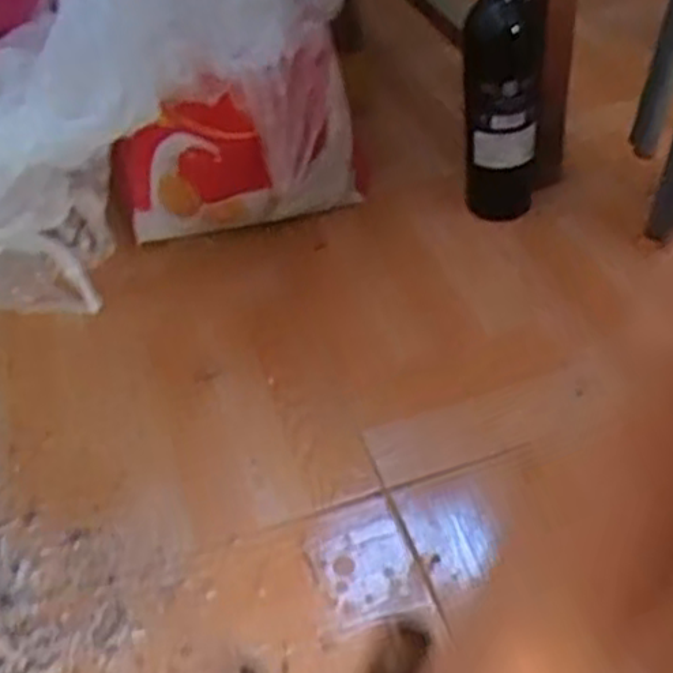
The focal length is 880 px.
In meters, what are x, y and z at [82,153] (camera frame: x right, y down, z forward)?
(-0.214, -0.154, 0.726)

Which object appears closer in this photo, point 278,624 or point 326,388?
point 278,624

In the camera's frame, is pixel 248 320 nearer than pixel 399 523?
No

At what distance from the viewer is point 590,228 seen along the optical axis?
3.043 ft

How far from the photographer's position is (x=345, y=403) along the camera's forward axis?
0.79 metres

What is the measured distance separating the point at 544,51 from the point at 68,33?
1.511ft

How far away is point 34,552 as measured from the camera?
693mm

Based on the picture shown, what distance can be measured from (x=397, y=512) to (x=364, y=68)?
1.834ft

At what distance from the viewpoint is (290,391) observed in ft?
2.66

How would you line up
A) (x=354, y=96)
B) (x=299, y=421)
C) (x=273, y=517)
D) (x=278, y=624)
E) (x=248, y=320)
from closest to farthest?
(x=278, y=624)
(x=273, y=517)
(x=299, y=421)
(x=248, y=320)
(x=354, y=96)

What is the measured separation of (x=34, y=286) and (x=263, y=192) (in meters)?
0.27

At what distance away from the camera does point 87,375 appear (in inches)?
33.54

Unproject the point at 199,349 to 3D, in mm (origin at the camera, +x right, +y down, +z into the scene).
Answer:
(-134, 13, 857)

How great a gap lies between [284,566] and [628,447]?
0.37 meters

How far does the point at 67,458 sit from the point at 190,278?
24.9 centimetres

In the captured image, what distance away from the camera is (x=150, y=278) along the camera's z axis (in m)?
0.94

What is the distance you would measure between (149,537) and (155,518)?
2.0 centimetres

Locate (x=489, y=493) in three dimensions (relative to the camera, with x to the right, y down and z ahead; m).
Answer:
(0.119, 0.122, 0.691)

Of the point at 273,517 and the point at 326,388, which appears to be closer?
the point at 273,517

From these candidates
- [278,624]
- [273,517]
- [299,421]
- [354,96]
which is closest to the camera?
[278,624]

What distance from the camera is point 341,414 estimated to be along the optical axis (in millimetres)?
778

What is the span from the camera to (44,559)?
2.254ft

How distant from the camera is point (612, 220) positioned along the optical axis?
92.0 centimetres
